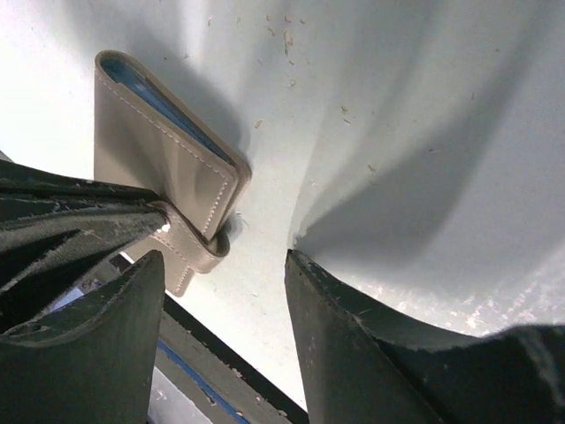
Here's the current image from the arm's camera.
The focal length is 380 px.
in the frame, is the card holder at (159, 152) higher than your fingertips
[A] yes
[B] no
A
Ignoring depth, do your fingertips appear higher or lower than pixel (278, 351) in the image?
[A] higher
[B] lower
A
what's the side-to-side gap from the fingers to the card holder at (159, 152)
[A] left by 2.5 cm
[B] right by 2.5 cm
A
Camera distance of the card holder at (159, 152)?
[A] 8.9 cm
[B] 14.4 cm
B
